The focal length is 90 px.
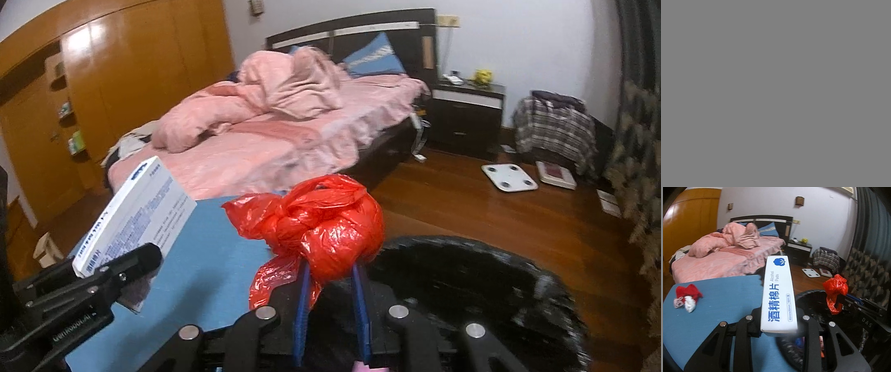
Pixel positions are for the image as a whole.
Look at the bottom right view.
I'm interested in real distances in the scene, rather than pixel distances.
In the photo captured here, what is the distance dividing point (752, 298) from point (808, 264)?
73.48 inches

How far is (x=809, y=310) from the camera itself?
14.10 inches

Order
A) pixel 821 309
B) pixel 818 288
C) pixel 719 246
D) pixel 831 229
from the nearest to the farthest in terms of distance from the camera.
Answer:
1. pixel 821 309
2. pixel 719 246
3. pixel 818 288
4. pixel 831 229

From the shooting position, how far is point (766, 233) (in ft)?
5.51

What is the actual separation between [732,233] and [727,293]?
1.03 m

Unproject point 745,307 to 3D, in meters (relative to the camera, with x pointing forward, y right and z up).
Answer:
(0.265, -0.108, -0.088)

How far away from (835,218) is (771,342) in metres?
2.33

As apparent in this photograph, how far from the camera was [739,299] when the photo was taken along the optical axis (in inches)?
11.34

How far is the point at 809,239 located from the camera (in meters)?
1.76

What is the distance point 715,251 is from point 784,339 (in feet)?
3.60

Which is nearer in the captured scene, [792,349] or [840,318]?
[792,349]

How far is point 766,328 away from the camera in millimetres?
64

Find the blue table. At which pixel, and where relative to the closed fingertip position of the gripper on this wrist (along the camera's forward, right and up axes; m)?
(723, 295), offset (0.155, -0.209, -0.022)

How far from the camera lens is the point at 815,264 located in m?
1.74

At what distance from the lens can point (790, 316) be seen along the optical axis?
7.2 centimetres

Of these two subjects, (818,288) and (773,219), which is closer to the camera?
(818,288)

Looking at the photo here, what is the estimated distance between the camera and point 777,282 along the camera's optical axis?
0.315 ft

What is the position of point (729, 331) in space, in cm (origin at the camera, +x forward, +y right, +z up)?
(5.9, -4.2, -4.4)
